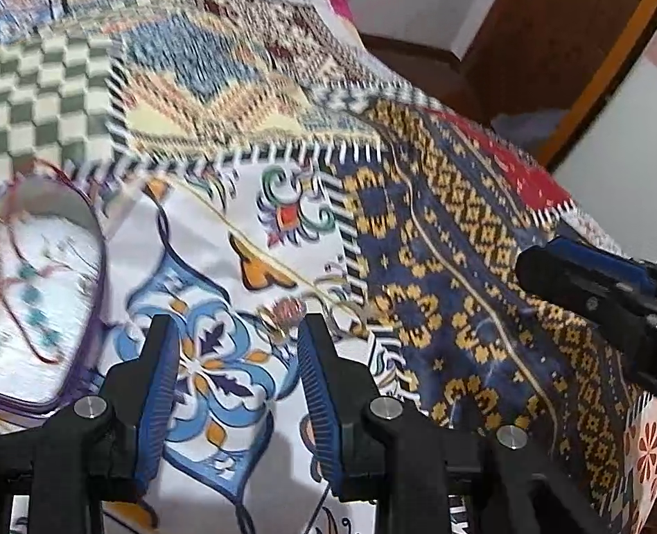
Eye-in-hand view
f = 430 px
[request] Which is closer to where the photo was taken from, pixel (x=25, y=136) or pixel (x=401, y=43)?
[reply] pixel (x=25, y=136)
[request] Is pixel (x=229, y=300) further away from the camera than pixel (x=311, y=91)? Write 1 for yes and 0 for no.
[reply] 0
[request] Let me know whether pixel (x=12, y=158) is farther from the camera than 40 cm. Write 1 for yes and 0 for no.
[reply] 0
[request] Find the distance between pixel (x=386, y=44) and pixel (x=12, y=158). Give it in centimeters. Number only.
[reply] 205.1
